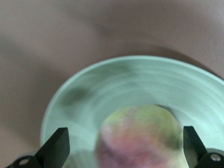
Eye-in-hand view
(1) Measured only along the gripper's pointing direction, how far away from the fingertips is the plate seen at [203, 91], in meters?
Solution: 0.015 m
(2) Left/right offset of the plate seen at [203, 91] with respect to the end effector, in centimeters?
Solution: 6.9 cm to the right
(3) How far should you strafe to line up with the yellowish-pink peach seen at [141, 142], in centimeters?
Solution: 1.2 cm to the right
